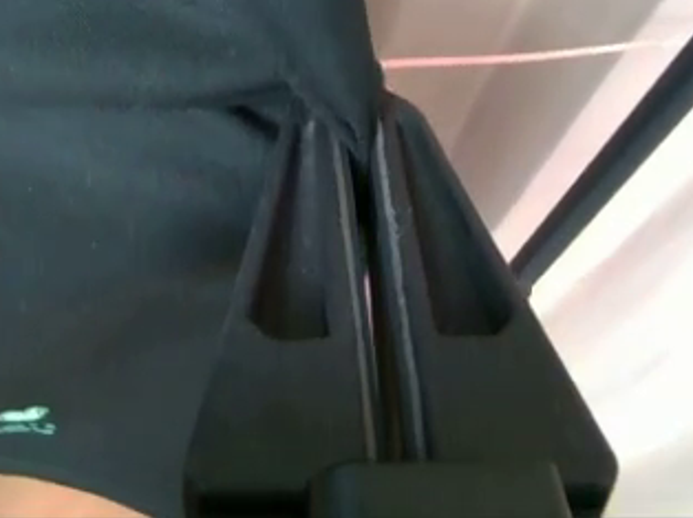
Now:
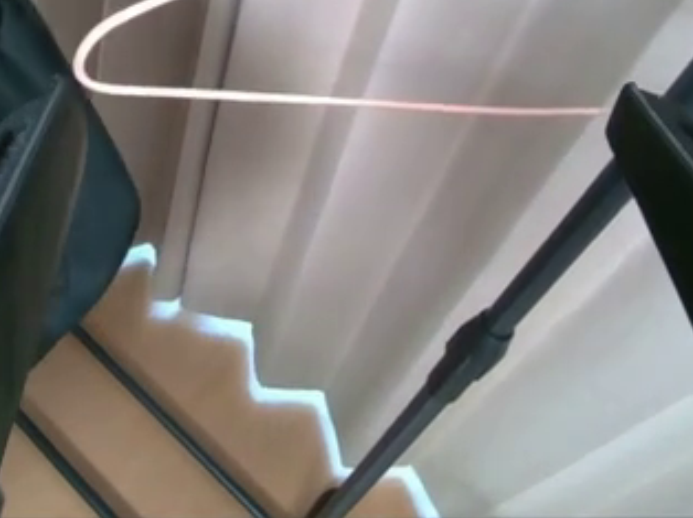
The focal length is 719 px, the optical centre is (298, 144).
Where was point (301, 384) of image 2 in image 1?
hidden
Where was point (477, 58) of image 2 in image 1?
[494, 8]
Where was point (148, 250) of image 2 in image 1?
hidden
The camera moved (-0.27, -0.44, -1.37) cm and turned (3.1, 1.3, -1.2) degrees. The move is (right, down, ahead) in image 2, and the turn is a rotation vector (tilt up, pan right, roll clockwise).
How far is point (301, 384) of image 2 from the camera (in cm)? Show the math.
Match in image 1: hidden, so can't triangulate
Estimated depth: about 128.7 cm
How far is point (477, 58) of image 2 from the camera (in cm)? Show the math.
Match in image 1: (494, 8)
Lens distortion: small
Corrected for the turn = (494, 8) rotated by (-3.1, -1.3, 1.2) degrees = (477, 52)
Disparity in y = 52 - 58 = -6 px, too small to triangulate
Estimated depth: about 73.5 cm
